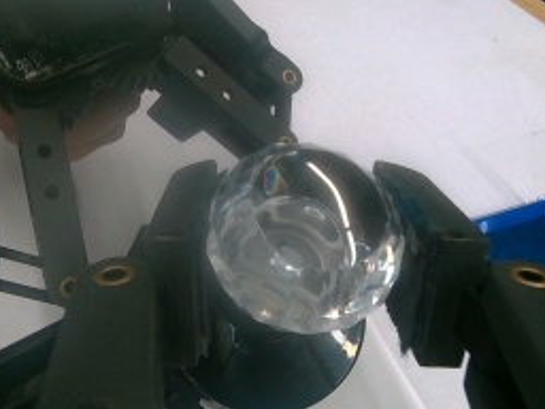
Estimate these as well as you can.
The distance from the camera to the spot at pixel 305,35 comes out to 359 millimetres.
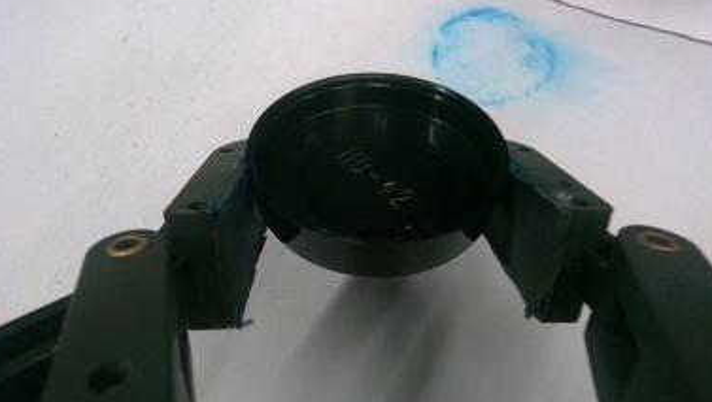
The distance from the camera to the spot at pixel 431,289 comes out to 125 millimetres.
